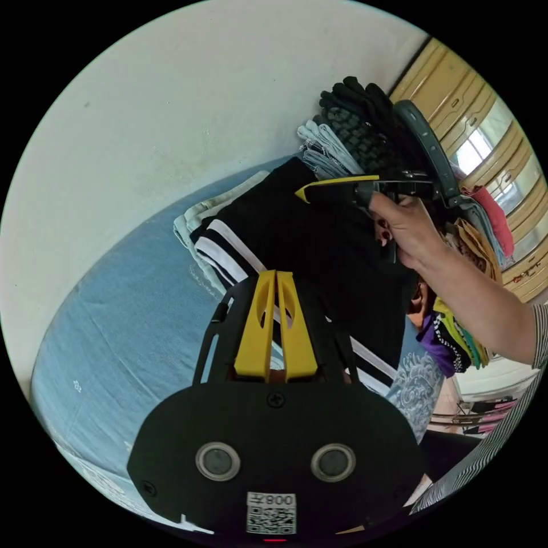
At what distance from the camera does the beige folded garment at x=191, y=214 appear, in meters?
0.26
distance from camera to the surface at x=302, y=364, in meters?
0.06
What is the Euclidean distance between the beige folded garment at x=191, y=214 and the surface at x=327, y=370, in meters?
0.32
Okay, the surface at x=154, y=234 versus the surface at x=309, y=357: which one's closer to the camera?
surface at x=309, y=357
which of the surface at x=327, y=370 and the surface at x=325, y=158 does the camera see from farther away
surface at x=325, y=158
